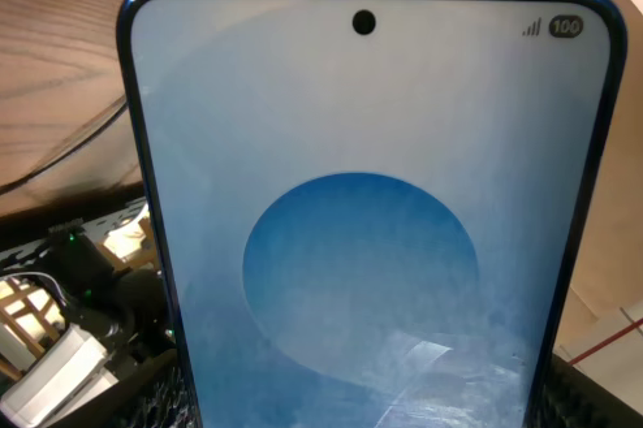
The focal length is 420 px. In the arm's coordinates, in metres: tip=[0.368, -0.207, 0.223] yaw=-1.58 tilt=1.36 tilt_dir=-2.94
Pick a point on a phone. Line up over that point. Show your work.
Phone: at (362, 237)
Going straight down, the gripper lands at: (360, 373)
Gap right in the picture ≈ 0.025 m
Gap up in the picture ≈ 0.014 m
Picture right, in the arm's axes = (cos(yaw), sin(yaw)) = (cos(-1.58), sin(-1.58)) = (-0.009, -1.000)
Picture up, in the arm's axes = (-sin(yaw), cos(yaw)) = (1.000, -0.009)
Move = gap right × picture right + gap up × picture up = 0.025 × (-0.009, -1.000) + 0.014 × (1.000, -0.009) = (0.014, -0.025) m
Target = tip + move = (0.368, -0.207) + (0.014, -0.025) = (0.382, -0.232) m
Distance to move = √(0.014² + (-0.025)²) = 0.029 m
Lined up already (within 0.02 m)? 0.029 ≥ 0.02, so no
